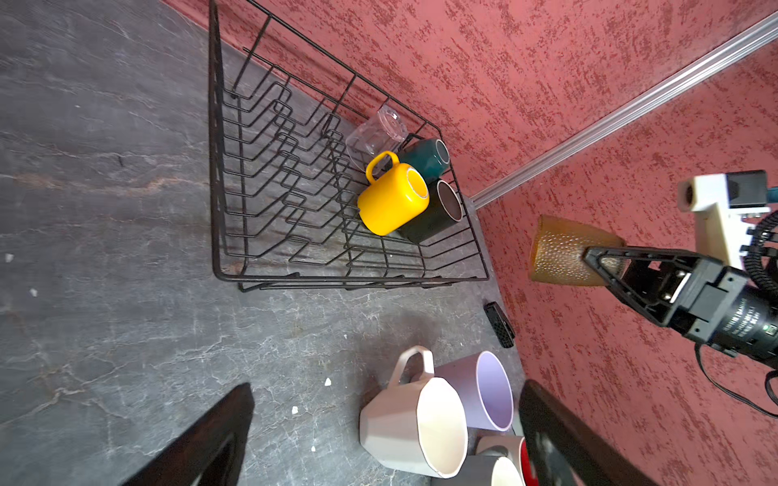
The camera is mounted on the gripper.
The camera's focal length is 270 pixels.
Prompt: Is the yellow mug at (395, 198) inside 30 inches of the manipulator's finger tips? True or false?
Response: True.

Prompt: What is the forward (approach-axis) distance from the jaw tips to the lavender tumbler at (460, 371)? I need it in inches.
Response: 7.5

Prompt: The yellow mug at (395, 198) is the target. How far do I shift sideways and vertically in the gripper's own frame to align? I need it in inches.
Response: right by 0.8, down by 1.7

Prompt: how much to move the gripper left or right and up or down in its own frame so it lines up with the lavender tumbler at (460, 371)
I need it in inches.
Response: right by 4.0, down by 8.6

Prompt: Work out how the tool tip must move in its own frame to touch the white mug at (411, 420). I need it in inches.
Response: right by 1.1, down by 7.4, forward by 4.3

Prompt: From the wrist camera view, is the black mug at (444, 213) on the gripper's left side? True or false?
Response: False.

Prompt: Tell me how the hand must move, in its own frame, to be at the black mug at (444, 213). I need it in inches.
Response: right by 4.2, down by 3.3, forward by 15.0

